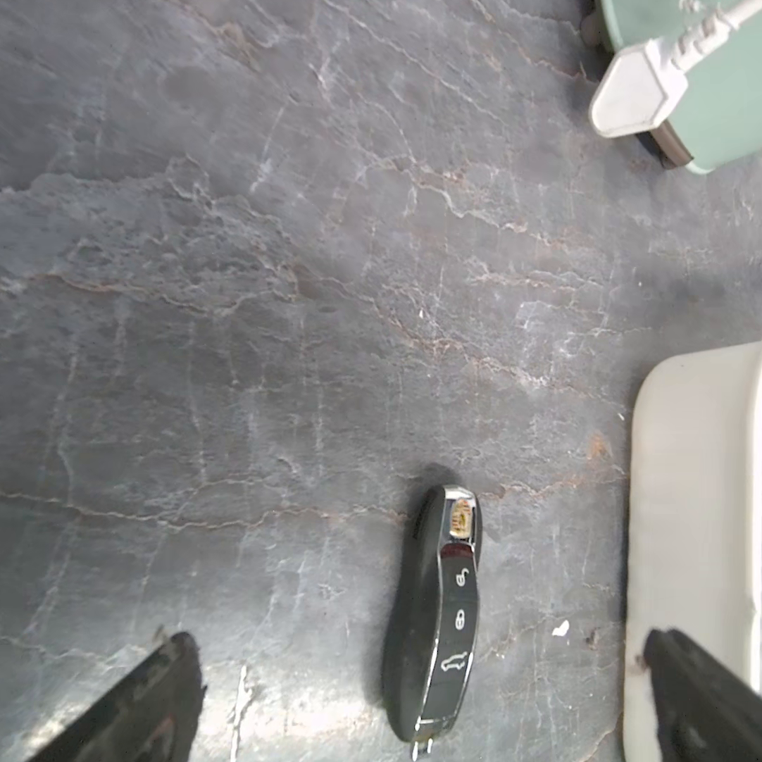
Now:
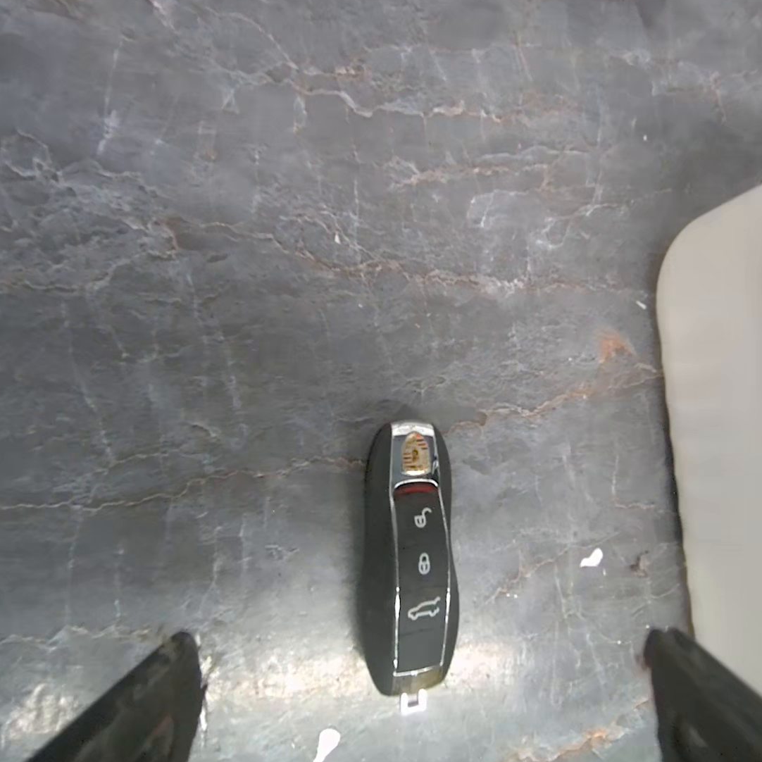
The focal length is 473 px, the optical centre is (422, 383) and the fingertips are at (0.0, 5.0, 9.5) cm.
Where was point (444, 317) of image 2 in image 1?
[487, 399]
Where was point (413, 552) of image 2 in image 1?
[453, 608]
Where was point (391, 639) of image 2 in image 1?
[422, 688]
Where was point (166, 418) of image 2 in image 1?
[258, 448]
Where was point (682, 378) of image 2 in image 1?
[648, 484]
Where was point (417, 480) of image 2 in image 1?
[460, 542]
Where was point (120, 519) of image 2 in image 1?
[199, 540]
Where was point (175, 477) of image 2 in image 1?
[254, 506]
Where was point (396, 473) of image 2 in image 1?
[444, 533]
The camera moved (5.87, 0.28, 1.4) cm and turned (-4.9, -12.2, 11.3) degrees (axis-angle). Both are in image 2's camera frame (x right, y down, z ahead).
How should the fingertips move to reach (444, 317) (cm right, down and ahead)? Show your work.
Match in image 1: (487, 399)
Lens distortion: small
Without the rotation = (487, 399) rotated by (4.9, 12.2, -11.3) degrees = (592, 334)
Parallax in x = 592 − 444 = 148 px
Pixels from centre = 592 − 422 = 170 px
Depth = (focal length × move right − pixels from centre × move ahead) ÷ parallax = (473 × 5.87 − 170 × 1.4) ÷ 148 = (2776.51 − 238) ÷ 148 = 2538.51 ÷ 148 = 17.2 cm
Right of the camera ≈ 0.8 cm
Down from the camera ≈ -2.2 cm
Offset = (right, down, depth) − fingertips = (0.8, -2.2, 17.2) − (0.0, 5.0, 9.5) = (0.8, -7.2, 7.7) cm
Would the fingertips close on that exact spot? no
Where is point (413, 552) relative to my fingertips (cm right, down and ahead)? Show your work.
Match in image 1: (453, 608)
Lens distortion: small
Without the rotation = (453, 608) rotated by (4.9, 12.2, -11.3) degrees = (594, 549)
Parallax in x = 594 − 413 = 181 px
Pixels from centre = 594 − 422 = 172 px
Depth = (focal length × move right − pixels from centre × move ahead) ÷ parallax = (473 × 5.87 − 172 × 1.4) ÷ 181 = (2776.51 − 240.8) ÷ 181 = 2535.71 ÷ 181 = 14.0 cm
Right of the camera ≈ -0.3 cm
Down from the camera ≈ 4.7 cm
Offset = (right, down, depth) − fingertips = (-0.3, 4.7, 14.0) − (0.0, 5.0, 9.5) = (-0.3, -0.3, 4.5) cm
Would the fingertips close on that exact spot? no
